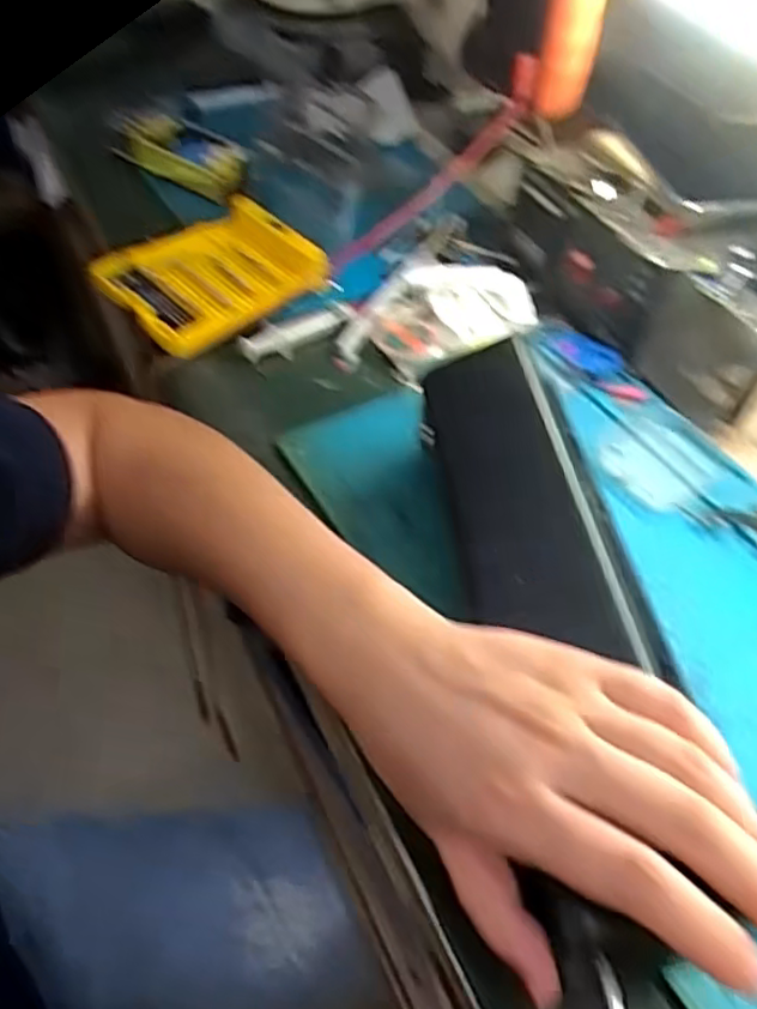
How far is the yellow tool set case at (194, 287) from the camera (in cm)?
57.8
